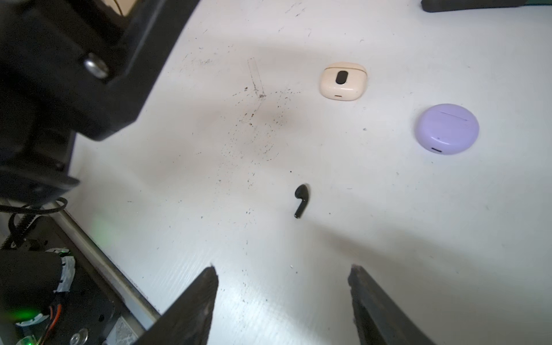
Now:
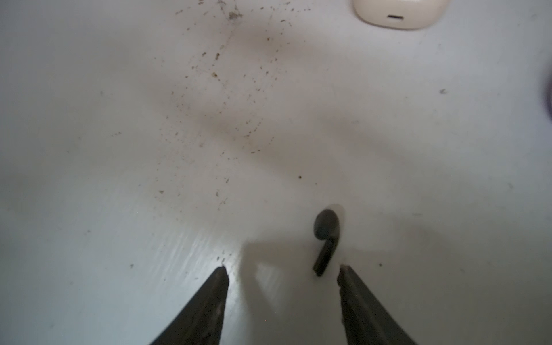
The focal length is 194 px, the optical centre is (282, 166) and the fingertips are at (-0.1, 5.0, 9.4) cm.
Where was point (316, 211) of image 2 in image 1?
[297, 186]
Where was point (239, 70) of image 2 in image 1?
[263, 121]
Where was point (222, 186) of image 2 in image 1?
[251, 177]
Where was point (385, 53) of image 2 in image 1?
[336, 111]
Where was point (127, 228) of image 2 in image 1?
[201, 198]
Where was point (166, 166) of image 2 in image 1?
[223, 168]
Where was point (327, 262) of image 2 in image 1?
[302, 211]
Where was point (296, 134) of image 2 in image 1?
[290, 151]
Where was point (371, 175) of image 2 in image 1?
[326, 169]
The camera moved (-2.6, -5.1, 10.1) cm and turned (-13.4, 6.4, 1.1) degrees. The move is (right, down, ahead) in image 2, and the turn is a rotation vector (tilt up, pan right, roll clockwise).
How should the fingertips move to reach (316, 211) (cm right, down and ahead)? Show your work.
Same point in image 1: (297, 186)
Lens distortion: small
With the camera's turn undone = (297, 186) rotated by (13.4, -6.4, -1.1) degrees = (275, 140)
Disparity in y = 140 - 211 = -71 px
Pixels from centre = 140 - 166 = -26 px
Depth = (focal length * move down - pixels from centre * move ahead) / disparity = (194 * (-5.1) - (-26) * 10.1) / (-71) = (-989.4 - (-262.6)) / (-71) = -726.8 / (-71) = 10.2 cm
Right of the camera: about 1.8 cm
Down from the camera: about 2.2 cm
From the fingertips = (right, down, depth) - fingertips = (1.8, 2.2, 10.2) - (-0.1, 5.0, 9.4) = (1.9, -2.8, 0.8) cm
Would closing now pinch that exact spot? no
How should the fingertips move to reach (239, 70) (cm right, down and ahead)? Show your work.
Same point in image 1: (263, 121)
Lens distortion: small
With the camera's turn undone = (263, 121) rotated by (13.4, -6.4, -1.1) degrees = (237, 69)
Disparity in x = 237 - 239 = -2 px, too small to triangulate
Depth by eye: about 13.1 cm
Right of the camera: about -2.9 cm
Down from the camera: about -6.1 cm
From the fingertips = (right, down, depth) - fingertips = (-2.9, -6.1, 13.1) - (-0.1, 5.0, 9.4) = (-2.8, -11.1, 3.7) cm
Would closing now pinch that exact spot? no
